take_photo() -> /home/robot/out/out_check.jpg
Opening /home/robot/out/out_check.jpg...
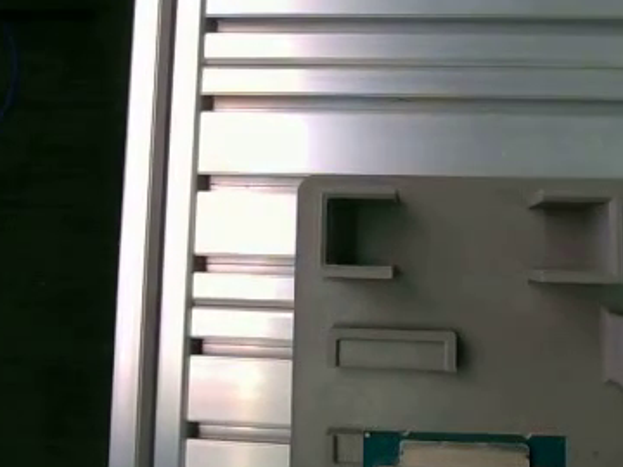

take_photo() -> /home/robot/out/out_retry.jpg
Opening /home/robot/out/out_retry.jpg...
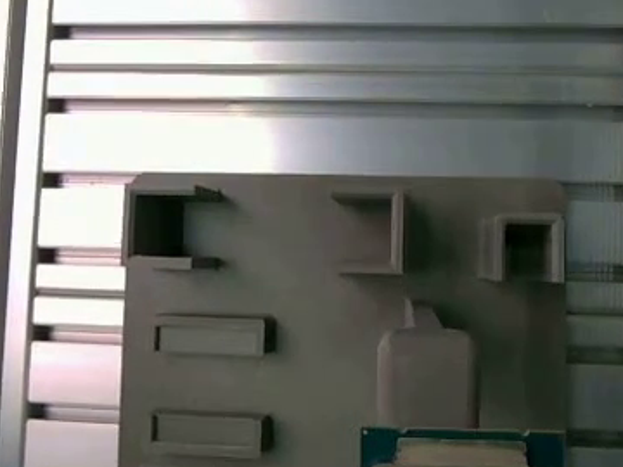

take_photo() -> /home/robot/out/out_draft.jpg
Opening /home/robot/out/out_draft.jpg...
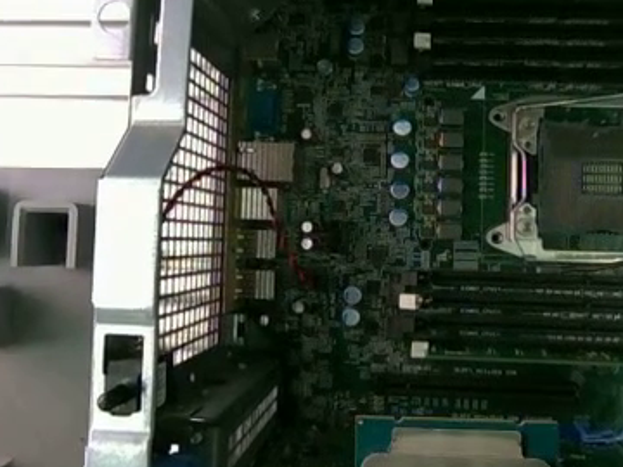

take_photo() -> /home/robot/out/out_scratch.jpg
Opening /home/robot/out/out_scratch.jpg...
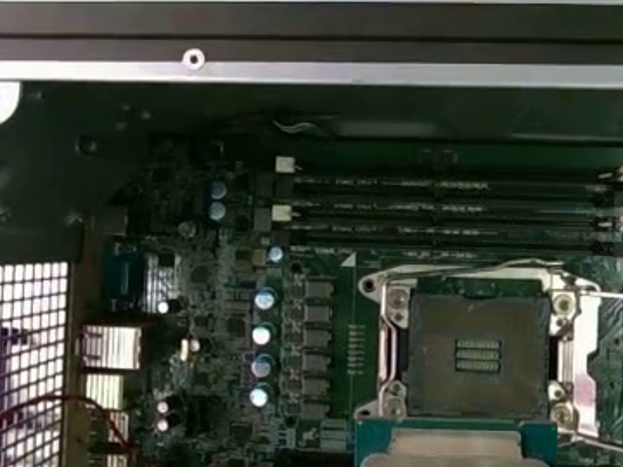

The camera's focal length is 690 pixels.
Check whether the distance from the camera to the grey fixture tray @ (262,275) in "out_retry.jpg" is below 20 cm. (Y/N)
N
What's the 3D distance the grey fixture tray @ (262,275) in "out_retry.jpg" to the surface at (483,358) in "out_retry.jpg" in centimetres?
As the crow flies, the grey fixture tray @ (262,275) in "out_retry.jpg" to the surface at (483,358) in "out_retry.jpg" is 11.4 cm.
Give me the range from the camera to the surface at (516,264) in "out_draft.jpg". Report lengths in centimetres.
The camera's distance to the surface at (516,264) in "out_draft.jpg" comes out to 30.4 cm.
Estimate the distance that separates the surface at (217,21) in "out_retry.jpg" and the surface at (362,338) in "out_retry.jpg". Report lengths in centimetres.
From the surface at (217,21) in "out_retry.jpg" to the surface at (362,338) in "out_retry.jpg" it is 17.8 cm.
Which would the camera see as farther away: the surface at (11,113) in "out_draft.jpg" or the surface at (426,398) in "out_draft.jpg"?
When the surface at (11,113) in "out_draft.jpg" and the surface at (426,398) in "out_draft.jpg" are compared by camera distance, the farther is the surface at (11,113) in "out_draft.jpg".
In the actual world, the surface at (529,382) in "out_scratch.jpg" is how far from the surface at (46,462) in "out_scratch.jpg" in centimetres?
The surface at (46,462) in "out_scratch.jpg" lies at a distance from the surface at (529,382) in "out_scratch.jpg" of about 19.2 cm.
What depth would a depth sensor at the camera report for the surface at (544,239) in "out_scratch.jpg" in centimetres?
The camera sees the surface at (544,239) in "out_scratch.jpg" at a depth of 28.3 cm.
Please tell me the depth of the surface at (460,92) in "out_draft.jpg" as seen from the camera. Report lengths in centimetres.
The surface at (460,92) in "out_draft.jpg" has a depth from the camera of 30.8 cm.
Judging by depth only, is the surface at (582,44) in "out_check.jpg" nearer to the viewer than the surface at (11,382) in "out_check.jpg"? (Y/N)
Y
